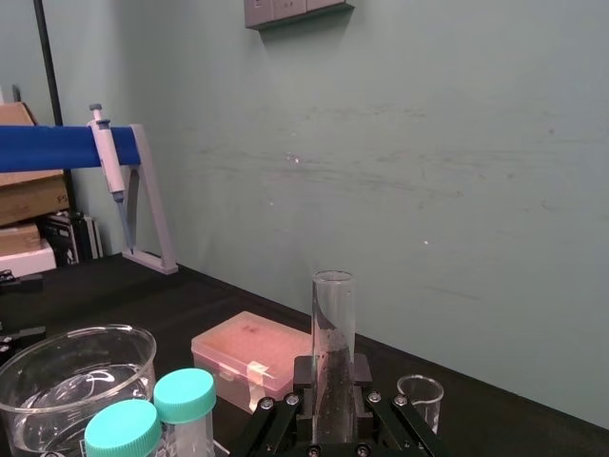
[request] What is the true 3D distance from pixel [180, 81] to pixel [161, 103]? Report lengths in cm. Answer in JSON.
[reply] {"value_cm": 12.3}
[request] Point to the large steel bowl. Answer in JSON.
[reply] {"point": null}
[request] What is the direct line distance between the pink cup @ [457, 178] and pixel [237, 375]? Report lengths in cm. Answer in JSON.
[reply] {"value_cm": null}
[request] What is the distance between the camera and pixel [140, 233]? Report lengths in cm. Answer in JSON.
[reply] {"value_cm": 141.1}
[request] In terms of depth, which comes first from the camera: the pipette stand or pixel [460, 353]? Answer in JSON.
[reply] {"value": "pipette stand"}
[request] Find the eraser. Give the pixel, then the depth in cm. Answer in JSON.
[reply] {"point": null, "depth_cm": null}
